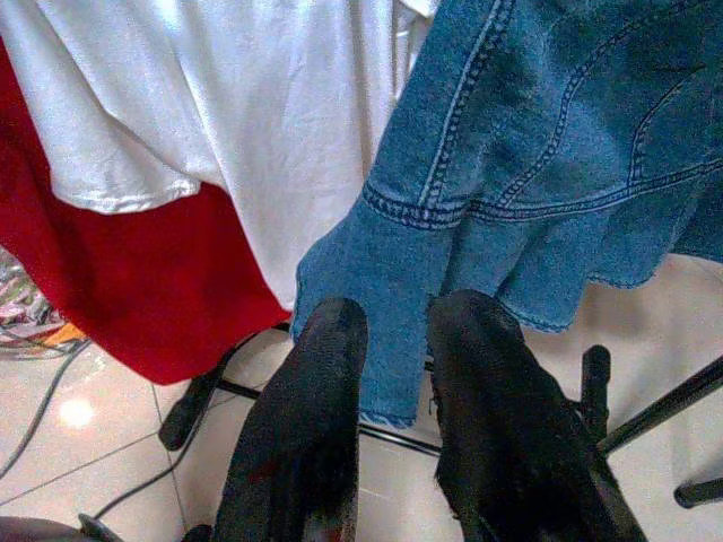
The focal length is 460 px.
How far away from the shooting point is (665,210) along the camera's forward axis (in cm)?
31.4

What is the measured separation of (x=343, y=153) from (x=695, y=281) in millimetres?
807

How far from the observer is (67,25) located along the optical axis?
0.298 meters

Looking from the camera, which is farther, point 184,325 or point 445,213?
point 184,325

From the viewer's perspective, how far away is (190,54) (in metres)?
0.343

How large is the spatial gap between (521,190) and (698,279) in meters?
0.874

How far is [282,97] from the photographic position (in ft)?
1.248

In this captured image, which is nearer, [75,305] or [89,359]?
[75,305]

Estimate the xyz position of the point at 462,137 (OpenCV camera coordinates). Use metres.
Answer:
(0.038, -0.048, 0.171)

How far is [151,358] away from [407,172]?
0.535m

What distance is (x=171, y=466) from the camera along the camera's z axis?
0.713 meters

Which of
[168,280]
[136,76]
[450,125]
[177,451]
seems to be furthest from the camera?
[177,451]

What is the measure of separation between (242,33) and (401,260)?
0.796ft

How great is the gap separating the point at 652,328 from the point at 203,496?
0.816 metres

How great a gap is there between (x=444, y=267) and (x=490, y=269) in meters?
0.056

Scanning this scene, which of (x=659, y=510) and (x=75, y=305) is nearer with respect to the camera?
(x=75, y=305)

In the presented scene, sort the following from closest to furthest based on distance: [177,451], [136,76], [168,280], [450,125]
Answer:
[450,125] → [136,76] → [168,280] → [177,451]

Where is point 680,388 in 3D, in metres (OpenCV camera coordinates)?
(0.327, 0.129, 0.462)

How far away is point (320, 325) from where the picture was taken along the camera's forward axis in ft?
0.273

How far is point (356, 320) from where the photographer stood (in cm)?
9.0

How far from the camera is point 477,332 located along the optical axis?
79 millimetres

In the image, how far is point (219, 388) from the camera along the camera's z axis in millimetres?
775

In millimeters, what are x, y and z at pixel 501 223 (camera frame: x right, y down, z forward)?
(73, -21, 236)
